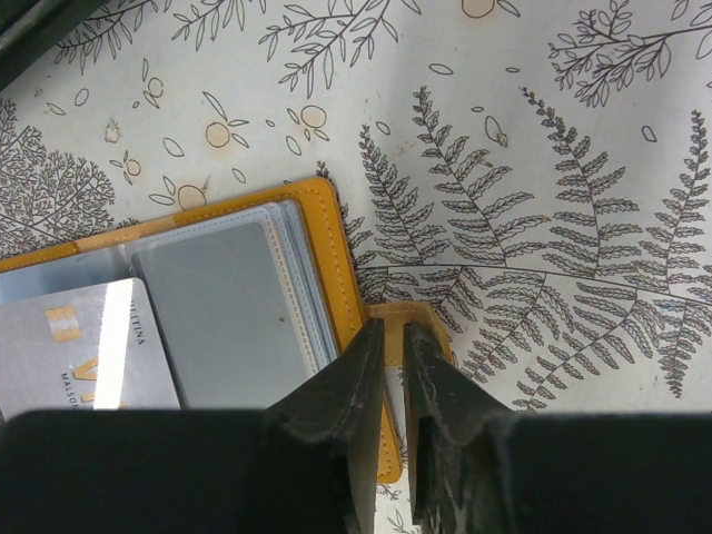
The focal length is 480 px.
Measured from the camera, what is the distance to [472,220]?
0.456 ft

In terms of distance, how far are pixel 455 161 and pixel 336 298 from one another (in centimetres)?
5.5

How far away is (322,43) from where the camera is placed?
142mm

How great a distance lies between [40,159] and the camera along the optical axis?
0.18 m

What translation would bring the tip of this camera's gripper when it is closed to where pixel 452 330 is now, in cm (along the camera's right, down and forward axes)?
(1.9, 0.0, -0.1)

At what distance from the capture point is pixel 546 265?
0.14 meters

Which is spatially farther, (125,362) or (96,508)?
(125,362)

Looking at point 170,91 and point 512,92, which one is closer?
point 512,92

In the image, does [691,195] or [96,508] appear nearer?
[96,508]

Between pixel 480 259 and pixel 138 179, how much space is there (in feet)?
0.39

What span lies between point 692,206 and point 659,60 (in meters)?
0.04

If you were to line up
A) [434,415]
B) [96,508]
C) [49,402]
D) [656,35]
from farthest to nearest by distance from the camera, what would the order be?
[49,402]
[656,35]
[434,415]
[96,508]

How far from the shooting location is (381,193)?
14.6 cm

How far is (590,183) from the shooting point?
12.6cm

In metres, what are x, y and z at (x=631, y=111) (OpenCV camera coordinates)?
(0.072, -0.041, 0.120)

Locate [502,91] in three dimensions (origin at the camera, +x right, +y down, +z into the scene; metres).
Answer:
(0.040, -0.048, 0.129)

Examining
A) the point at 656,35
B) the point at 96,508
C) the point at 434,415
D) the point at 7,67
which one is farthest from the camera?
the point at 7,67

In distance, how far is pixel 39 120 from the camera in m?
0.18

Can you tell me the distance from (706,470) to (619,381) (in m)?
0.12

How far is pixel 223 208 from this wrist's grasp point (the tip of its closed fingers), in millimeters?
69

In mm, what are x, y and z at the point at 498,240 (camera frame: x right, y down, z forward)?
(42, -8, 138)

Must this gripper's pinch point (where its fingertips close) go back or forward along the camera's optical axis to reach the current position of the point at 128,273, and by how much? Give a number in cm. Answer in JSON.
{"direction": "forward", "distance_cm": 1.9}

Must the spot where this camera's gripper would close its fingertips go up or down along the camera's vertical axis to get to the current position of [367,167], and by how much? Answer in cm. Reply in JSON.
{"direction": "up", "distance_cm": 5.0}

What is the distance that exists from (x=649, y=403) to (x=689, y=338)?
0.02 metres

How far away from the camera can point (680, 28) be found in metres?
0.11

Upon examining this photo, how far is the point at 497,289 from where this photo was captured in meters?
0.14

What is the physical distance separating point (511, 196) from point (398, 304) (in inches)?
1.86
